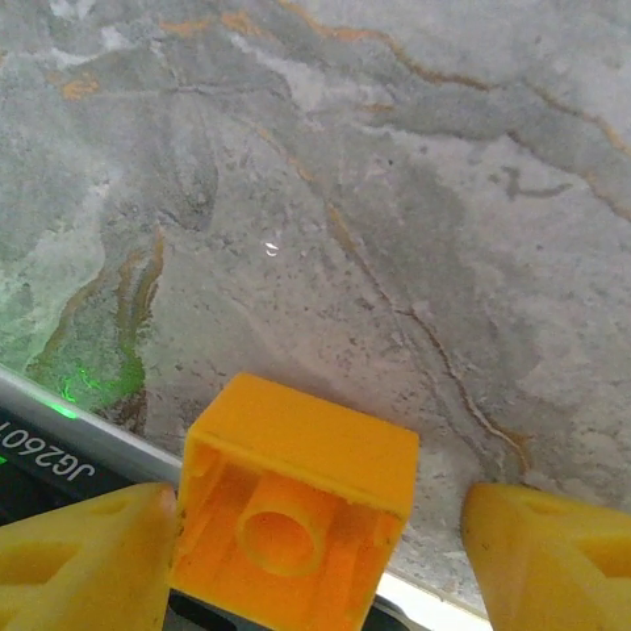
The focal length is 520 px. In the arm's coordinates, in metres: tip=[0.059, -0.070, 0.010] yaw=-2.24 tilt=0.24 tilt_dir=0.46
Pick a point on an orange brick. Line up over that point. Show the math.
Orange brick: at (299, 505)
Where the gripper would land: (323, 510)
Gap right in the image ≈ -0.001 m
Gap up in the image ≈ 0.012 m
Image right, in the arm's axes = (cos(yaw), sin(yaw)) = (cos(-2.24), sin(-2.24)) = (-0.620, -0.784)
Image up, in the arm's axes = (-sin(yaw), cos(yaw)) = (0.784, -0.620)
Move = gap right × image right + gap up × image up = -0.001 × (-0.620, -0.784) + 0.012 × (0.784, -0.620) = (0.010, -0.007) m
Target = tip + move = (0.059, -0.070) + (0.010, -0.007) = (0.069, -0.077) m
Length of the move = √(0.010² + (-0.007)²) = 0.012 m
Lined up before moving (within 0.02 m)? 0.012 < 0.02, so yes
